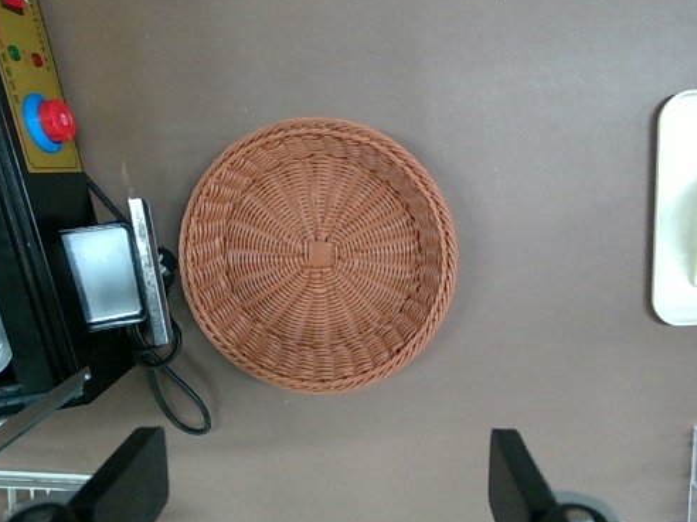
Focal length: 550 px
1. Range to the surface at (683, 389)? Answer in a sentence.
The surface at (683, 389) is at a depth of 64.0cm.
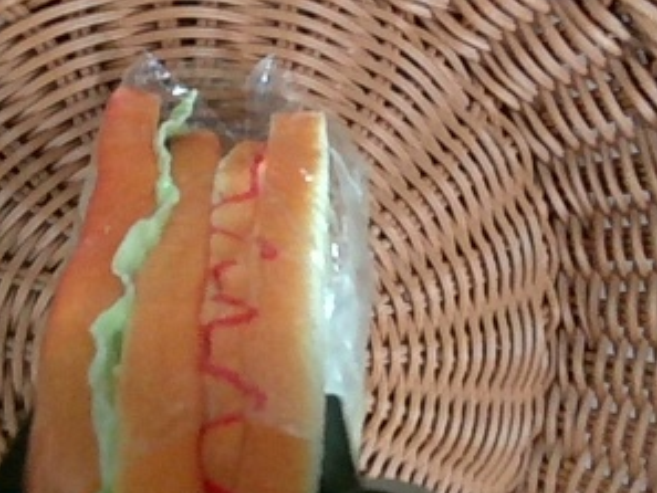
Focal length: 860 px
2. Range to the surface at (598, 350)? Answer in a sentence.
The surface at (598, 350) is at a depth of 25.6cm.
